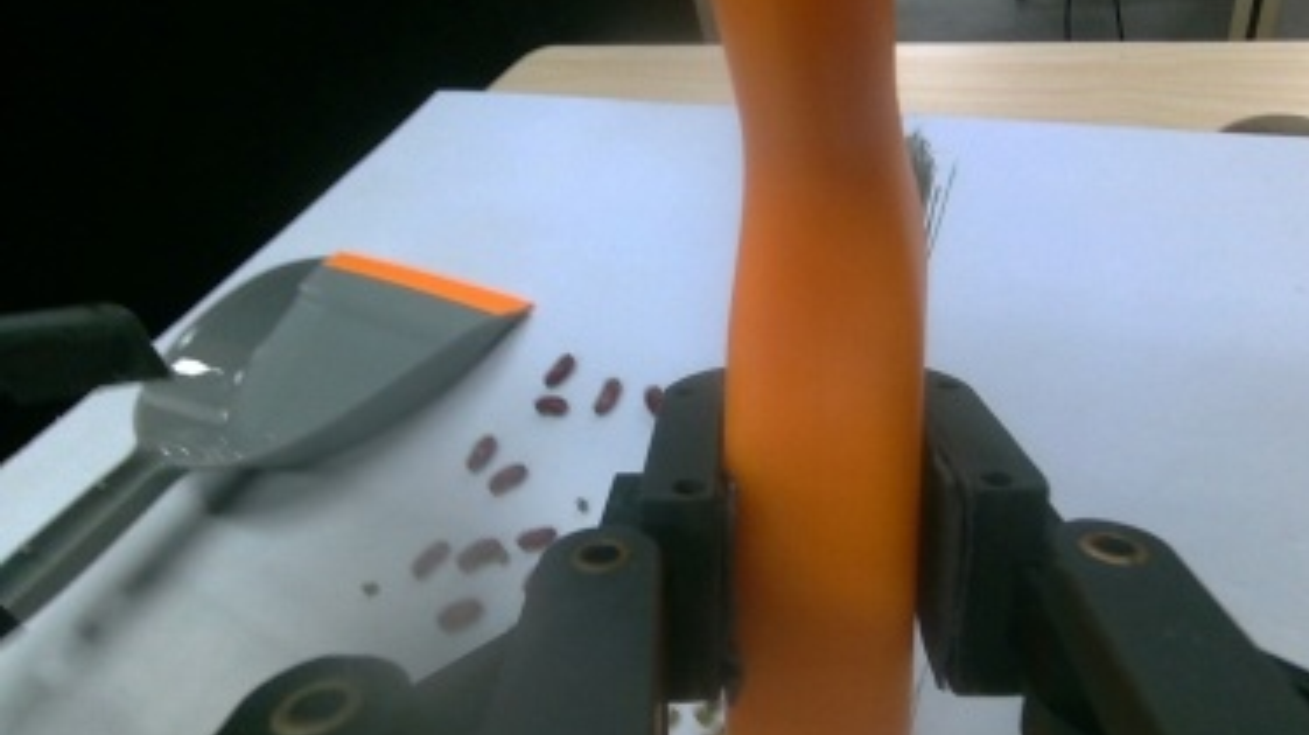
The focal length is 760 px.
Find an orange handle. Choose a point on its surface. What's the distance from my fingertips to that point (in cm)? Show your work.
Where the fingertips would meet: at (801, 428), depth ~ 11.2 cm
Orange handle: at (827, 295), depth ~ 7.6 cm
Ahead = object depth - fingertip depth = 7.6 - 11.2 = -3.6 cm
Right of the fingertips ~ 0.0 cm
Down from the fingertips ~ -1.5 cm
Straight-line distance = sqrt(ahead**2 + right**2 + down**2) = sqrt((-3.6)**2 + 0.0**2 + (-1.5)**2) = 3.9 cm
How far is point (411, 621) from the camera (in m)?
0.28
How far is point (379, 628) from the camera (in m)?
0.28
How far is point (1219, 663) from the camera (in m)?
0.05
